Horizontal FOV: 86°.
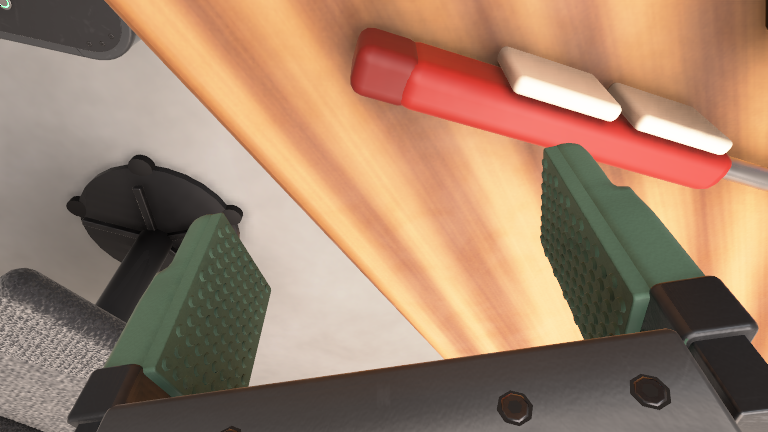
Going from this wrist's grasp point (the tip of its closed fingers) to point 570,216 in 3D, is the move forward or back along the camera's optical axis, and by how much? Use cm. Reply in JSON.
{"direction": "back", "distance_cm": 3.3}

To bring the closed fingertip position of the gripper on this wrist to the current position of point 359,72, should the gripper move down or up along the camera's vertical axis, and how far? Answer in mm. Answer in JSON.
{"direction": "up", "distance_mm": 61}

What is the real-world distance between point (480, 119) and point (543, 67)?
1.46 inches

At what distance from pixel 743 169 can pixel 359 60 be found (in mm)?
203

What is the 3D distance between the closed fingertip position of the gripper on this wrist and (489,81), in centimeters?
8.4

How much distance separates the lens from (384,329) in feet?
5.248

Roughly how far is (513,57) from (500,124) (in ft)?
0.097

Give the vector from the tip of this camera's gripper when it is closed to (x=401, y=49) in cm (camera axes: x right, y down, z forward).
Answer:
(0.6, -7.1, 3.6)

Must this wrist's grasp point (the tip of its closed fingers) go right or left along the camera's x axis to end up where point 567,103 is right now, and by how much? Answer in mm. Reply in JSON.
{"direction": "right", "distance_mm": 75}

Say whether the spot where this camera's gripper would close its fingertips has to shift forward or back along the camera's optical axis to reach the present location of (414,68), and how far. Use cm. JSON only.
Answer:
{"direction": "forward", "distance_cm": 3.3}

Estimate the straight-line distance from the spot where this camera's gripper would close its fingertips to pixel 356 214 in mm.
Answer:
125

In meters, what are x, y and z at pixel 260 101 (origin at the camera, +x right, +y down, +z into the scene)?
(-0.062, -0.057, 0.206)

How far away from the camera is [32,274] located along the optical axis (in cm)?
66.1

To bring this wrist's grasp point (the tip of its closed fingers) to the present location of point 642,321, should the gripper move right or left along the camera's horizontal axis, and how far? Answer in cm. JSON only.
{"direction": "right", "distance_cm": 4.7}

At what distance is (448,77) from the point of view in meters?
0.167

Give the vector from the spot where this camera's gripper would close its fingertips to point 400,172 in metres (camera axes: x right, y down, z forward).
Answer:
(0.008, -0.028, 0.104)

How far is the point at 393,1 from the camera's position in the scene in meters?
0.178

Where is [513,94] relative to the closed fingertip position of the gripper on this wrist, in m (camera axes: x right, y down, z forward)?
(0.053, -0.055, 0.042)

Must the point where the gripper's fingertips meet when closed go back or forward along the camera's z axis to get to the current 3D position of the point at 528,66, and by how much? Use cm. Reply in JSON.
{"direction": "forward", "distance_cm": 4.4}

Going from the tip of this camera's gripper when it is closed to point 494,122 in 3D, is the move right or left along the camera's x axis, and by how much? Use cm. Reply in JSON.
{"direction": "right", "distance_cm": 4.6}
